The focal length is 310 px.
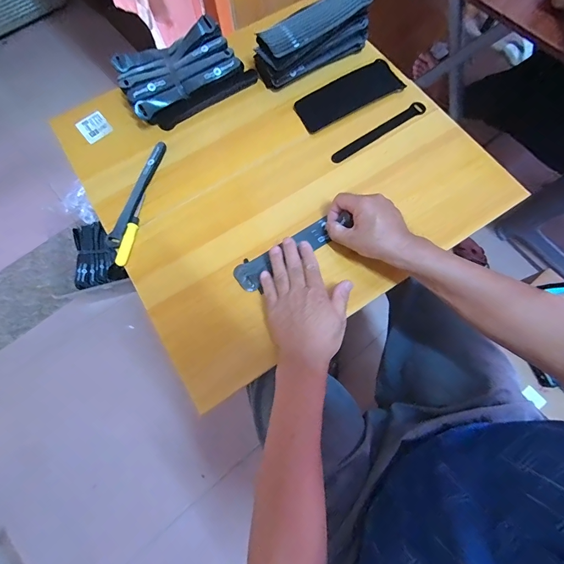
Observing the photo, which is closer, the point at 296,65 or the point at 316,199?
the point at 316,199

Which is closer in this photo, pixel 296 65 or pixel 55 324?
pixel 296 65

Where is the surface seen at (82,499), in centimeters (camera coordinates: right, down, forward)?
(-52.5, 57.2, 82.2)

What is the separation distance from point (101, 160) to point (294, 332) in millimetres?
460

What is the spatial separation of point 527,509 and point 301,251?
335 millimetres

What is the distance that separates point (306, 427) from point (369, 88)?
0.587m

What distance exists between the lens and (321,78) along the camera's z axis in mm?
574

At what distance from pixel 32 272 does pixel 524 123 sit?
4.852ft

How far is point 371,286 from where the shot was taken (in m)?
0.480

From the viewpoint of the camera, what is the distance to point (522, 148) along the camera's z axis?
31.44 inches

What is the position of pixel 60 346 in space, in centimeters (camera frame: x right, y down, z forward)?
(-72.7, 21.1, 102.8)

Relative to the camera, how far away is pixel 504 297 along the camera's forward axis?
1.158ft

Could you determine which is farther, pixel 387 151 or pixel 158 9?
pixel 158 9

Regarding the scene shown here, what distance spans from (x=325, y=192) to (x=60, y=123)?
1.623 ft

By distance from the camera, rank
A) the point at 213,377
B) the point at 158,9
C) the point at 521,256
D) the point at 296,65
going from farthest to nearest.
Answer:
the point at 521,256, the point at 158,9, the point at 296,65, the point at 213,377

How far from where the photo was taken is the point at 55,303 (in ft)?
3.207

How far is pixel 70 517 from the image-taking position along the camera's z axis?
79.5 centimetres

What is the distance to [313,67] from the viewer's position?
1.889 feet

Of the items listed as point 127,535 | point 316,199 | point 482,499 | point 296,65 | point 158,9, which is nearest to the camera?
point 482,499

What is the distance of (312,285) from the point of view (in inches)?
15.84

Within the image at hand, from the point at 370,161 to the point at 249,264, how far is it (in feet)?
0.878

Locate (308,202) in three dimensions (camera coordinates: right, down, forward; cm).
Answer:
(4.3, -12.8, 50.2)

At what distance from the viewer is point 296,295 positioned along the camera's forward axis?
40.3cm
